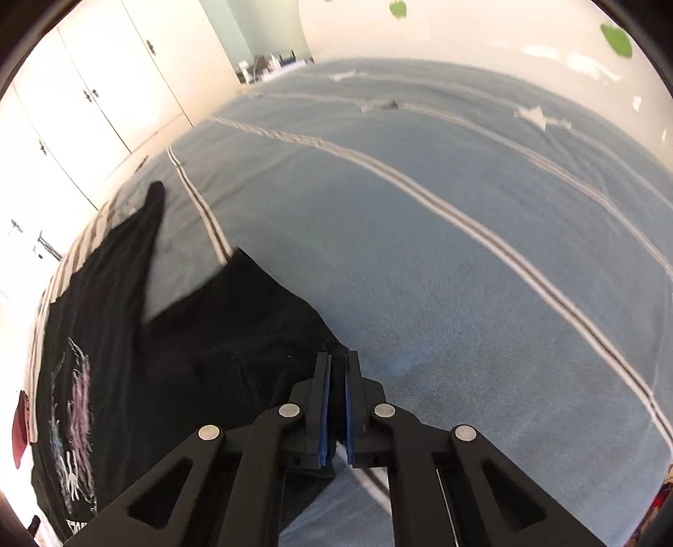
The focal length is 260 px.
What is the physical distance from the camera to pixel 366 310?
0.177 meters

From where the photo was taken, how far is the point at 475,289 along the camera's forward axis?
0.536 ft

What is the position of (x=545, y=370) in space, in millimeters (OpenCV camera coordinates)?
(135, 60, 118)

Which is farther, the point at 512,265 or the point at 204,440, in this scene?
the point at 512,265

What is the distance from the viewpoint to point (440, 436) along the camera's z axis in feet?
0.218

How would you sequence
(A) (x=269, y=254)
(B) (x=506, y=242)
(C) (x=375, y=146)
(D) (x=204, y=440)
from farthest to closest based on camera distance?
(C) (x=375, y=146), (A) (x=269, y=254), (B) (x=506, y=242), (D) (x=204, y=440)

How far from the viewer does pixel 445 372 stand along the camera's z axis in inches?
5.48

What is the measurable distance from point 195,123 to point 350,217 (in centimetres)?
151.1

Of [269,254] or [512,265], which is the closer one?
[512,265]

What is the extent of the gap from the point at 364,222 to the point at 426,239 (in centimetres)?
5.7

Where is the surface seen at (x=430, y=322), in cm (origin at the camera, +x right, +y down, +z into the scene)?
(6.2, 3.1, 16.0)

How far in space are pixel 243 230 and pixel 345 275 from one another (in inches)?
5.14

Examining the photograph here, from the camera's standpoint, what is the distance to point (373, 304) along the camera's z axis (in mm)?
178

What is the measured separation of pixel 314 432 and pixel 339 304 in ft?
0.389

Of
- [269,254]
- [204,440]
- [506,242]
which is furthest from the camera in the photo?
[269,254]

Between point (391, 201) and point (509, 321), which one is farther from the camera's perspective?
point (391, 201)

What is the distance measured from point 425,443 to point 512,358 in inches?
4.30

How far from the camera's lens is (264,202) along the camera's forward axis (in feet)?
0.910

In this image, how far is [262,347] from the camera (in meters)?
0.165

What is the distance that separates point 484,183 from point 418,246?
11.3 cm

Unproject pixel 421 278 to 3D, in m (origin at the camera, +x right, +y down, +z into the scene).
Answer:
(0.061, 0.003, 0.179)

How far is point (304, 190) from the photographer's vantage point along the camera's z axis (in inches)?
10.64

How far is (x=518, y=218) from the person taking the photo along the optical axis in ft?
0.612
